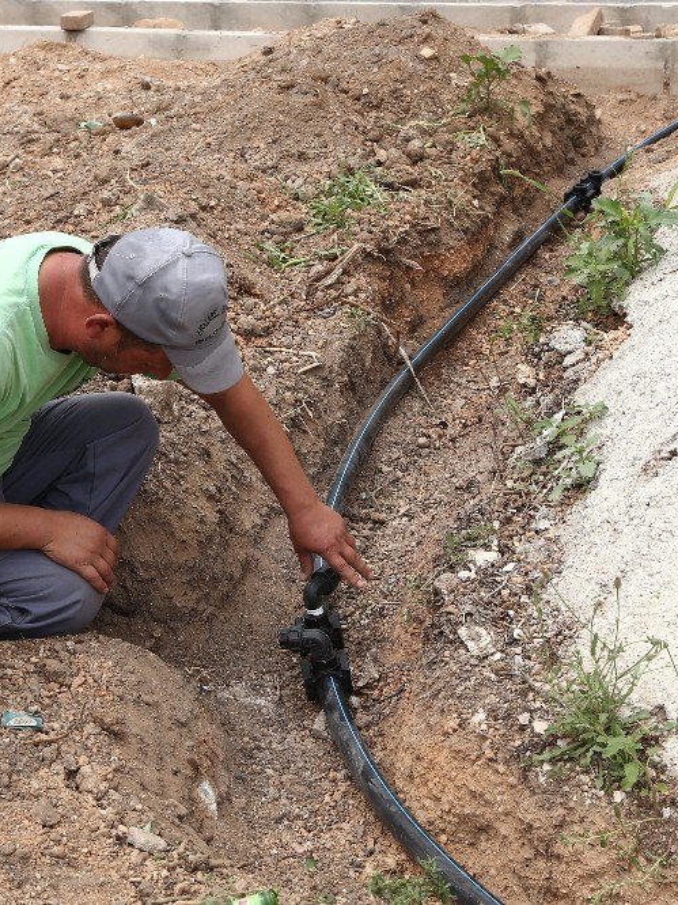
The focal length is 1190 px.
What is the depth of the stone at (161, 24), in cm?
672.3
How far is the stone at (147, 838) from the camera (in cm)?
227.3
